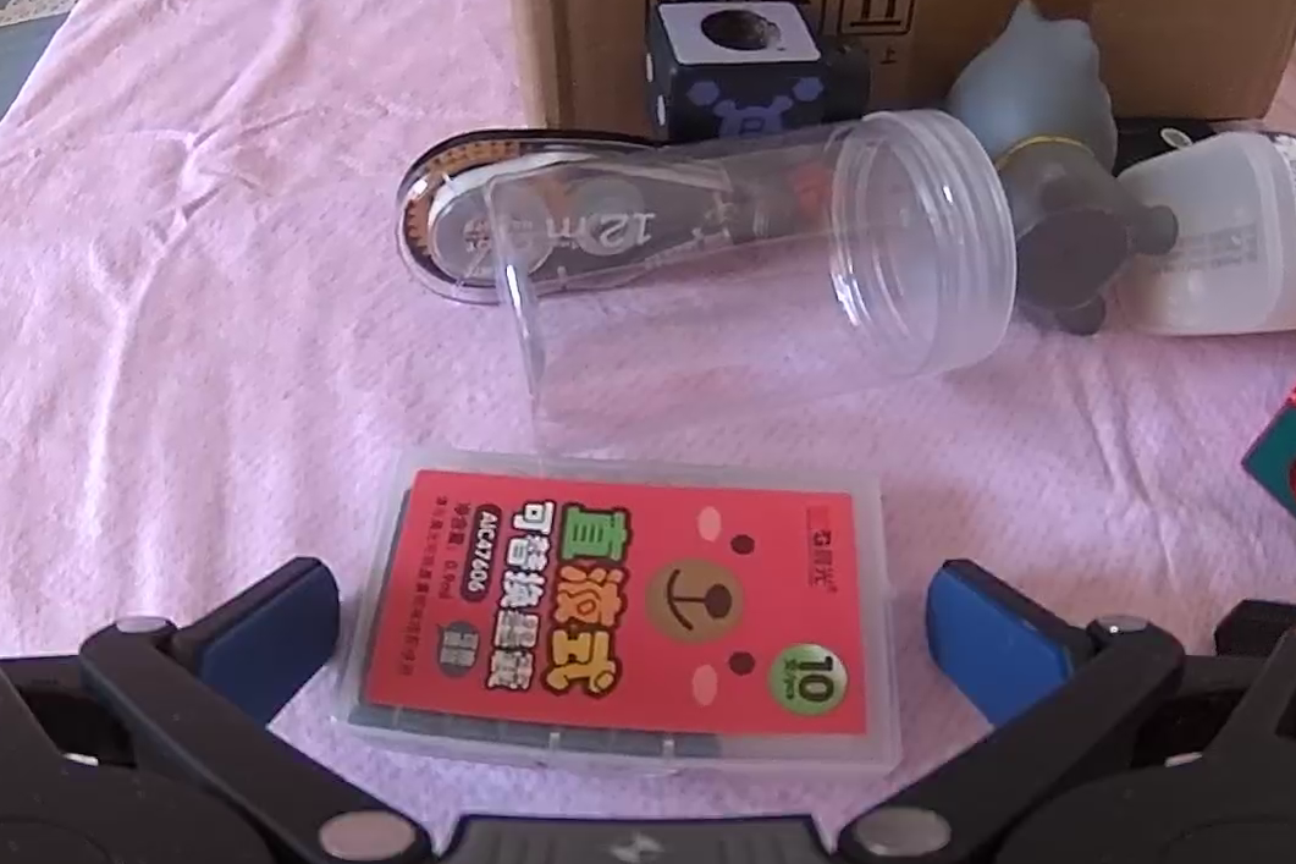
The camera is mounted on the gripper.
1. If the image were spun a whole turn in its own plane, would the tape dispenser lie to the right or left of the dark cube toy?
left
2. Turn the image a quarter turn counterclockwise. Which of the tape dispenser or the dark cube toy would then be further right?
the tape dispenser
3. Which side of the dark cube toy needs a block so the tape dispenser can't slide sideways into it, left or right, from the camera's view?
left
